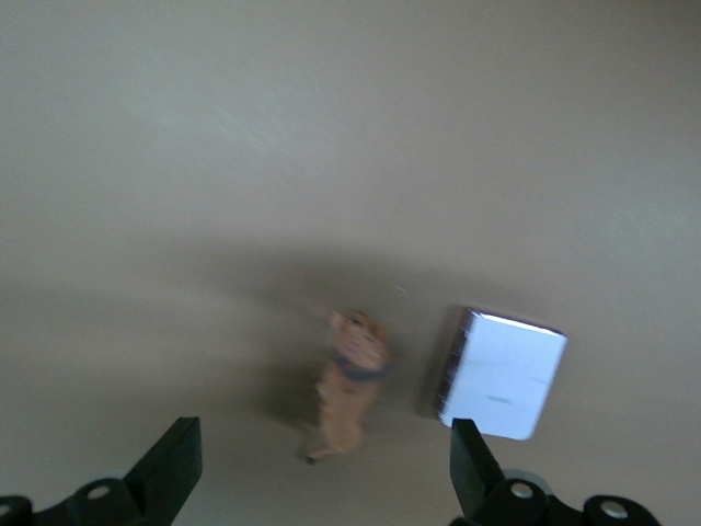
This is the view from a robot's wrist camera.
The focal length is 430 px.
distance from camera to the spot at pixel x=183, y=357	283 mm.
farther object (the spot at pixel x=25, y=279 | the spot at pixel x=117, y=506)	The spot at pixel x=25, y=279.
the spot at pixel x=295, y=113 distance from viewpoint	265 mm.
measured depth of the spot at pixel x=347, y=79	266 mm.
the spot at pixel x=272, y=241 camera distance	277 mm.
the spot at pixel x=482, y=27 distance from lens	269 mm.
the spot at pixel x=25, y=279–the spot at pixel x=295, y=113 distance	198 mm.
